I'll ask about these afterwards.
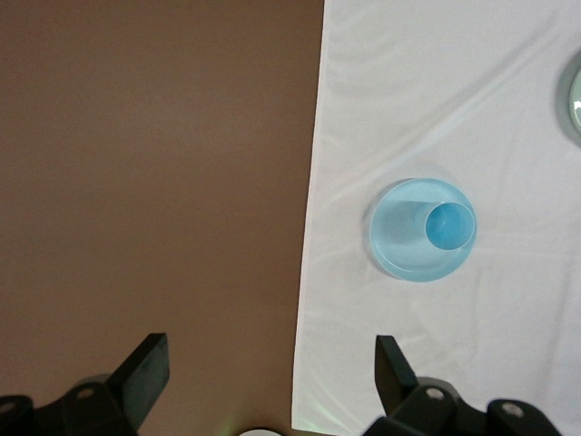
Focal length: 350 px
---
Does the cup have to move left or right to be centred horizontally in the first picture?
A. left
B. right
A.
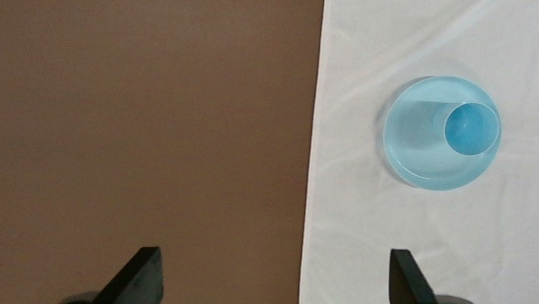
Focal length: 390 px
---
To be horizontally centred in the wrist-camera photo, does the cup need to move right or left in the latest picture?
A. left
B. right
A.
